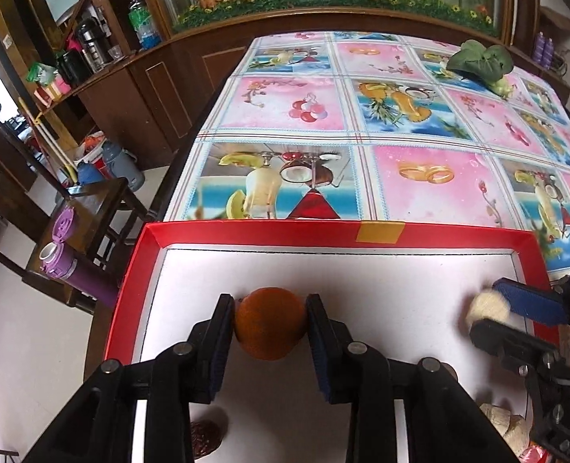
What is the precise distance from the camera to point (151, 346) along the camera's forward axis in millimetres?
120

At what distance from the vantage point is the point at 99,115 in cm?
104.4

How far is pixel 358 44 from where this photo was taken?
34.5 cm

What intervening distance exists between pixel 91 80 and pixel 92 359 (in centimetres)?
132.5

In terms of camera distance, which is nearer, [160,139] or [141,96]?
[141,96]

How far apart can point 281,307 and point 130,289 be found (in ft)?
0.282

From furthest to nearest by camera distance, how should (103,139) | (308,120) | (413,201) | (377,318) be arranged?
(103,139) > (308,120) > (413,201) > (377,318)

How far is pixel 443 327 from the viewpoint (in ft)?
0.374

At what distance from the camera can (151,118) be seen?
1107 millimetres

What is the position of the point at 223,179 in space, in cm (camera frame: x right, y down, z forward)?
(-4.8, -4.1, 19.1)

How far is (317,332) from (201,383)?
1.85 inches

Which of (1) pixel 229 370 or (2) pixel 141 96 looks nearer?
(1) pixel 229 370

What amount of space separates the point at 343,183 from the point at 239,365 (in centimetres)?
14.4

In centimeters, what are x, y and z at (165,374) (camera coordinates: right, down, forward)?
(-3.6, 4.4, 6.1)

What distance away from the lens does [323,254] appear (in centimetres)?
14.5

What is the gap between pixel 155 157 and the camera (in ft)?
4.439

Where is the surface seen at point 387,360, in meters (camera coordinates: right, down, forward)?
(0.034, 0.042, 0.070)

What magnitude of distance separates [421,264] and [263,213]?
0.110 meters

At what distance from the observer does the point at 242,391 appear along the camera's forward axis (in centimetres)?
10.7

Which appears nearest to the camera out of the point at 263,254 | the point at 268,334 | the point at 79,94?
the point at 268,334

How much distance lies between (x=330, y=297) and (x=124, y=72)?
1332 millimetres

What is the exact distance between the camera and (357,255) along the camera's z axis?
0.468ft

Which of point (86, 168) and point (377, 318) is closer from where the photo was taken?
point (377, 318)
